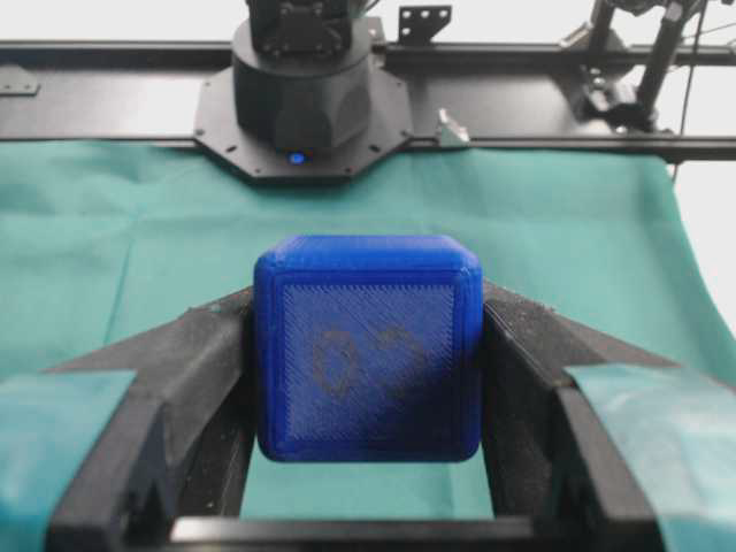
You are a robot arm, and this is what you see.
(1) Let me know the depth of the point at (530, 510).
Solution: 122 mm
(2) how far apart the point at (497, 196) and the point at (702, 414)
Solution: 562 mm
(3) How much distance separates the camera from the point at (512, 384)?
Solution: 128 mm
